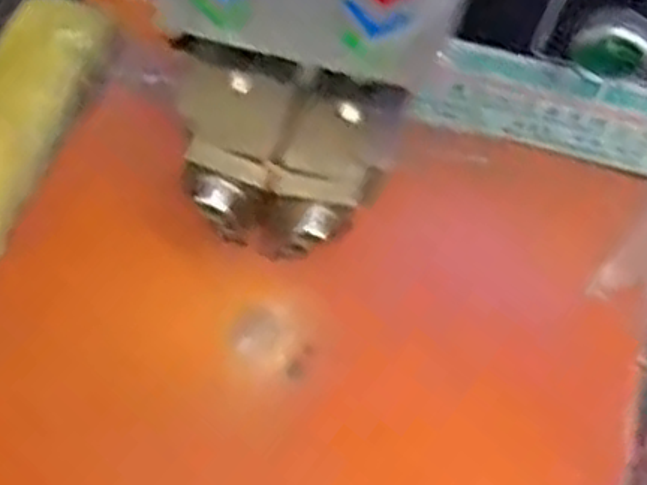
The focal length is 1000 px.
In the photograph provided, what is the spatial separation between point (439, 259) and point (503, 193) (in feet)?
0.12

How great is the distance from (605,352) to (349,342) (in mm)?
86

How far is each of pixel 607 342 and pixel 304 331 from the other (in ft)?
0.33

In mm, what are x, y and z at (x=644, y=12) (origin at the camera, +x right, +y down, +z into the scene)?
(116, -83, 367)

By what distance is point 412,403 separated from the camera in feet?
1.09

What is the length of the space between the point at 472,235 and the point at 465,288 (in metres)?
0.02

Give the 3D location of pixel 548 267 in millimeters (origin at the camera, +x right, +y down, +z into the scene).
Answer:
(77, 8, 349)

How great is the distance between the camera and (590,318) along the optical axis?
1.130 feet

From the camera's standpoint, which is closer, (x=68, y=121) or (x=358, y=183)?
(x=358, y=183)

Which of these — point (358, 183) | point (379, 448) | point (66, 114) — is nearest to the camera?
point (358, 183)

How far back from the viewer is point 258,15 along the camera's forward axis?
227 mm

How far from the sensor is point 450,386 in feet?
1.09

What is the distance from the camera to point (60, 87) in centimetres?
36.9

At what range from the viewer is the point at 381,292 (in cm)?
33.5

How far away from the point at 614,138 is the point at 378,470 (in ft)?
0.62

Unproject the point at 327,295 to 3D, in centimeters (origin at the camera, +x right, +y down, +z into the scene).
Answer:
(0.1, 1.8, 33.2)

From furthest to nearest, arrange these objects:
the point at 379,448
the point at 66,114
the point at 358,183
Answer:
the point at 66,114 → the point at 379,448 → the point at 358,183

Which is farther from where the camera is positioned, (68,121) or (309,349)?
(68,121)

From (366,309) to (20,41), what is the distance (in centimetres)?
16.4

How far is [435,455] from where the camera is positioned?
32.8cm

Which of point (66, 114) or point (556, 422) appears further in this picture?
point (66, 114)

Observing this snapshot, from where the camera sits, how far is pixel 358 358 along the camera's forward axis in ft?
1.09

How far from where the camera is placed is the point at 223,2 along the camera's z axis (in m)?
0.23
